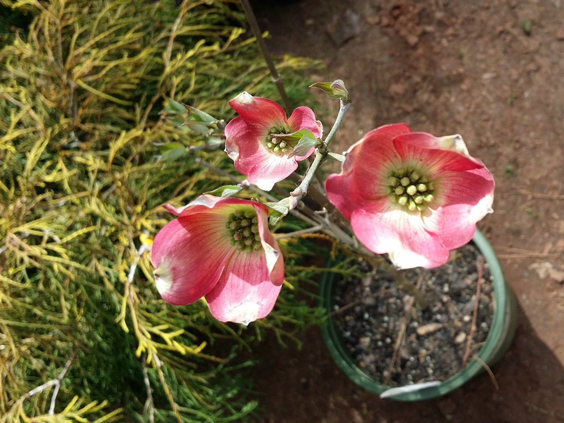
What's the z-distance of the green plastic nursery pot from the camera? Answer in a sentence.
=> I'd say 0.633 meters.
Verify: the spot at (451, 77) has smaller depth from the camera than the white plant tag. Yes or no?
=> No.
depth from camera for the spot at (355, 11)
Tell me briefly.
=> 0.884 meters or so.
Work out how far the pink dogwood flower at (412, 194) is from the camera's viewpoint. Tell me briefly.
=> About 0.394 meters from the camera.
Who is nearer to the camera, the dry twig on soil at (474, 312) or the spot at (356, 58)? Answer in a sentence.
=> The dry twig on soil at (474, 312) is in front.
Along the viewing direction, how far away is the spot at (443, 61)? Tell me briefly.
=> About 0.845 meters.
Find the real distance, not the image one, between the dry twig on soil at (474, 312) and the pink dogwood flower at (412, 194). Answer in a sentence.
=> My estimate is 0.318 meters.
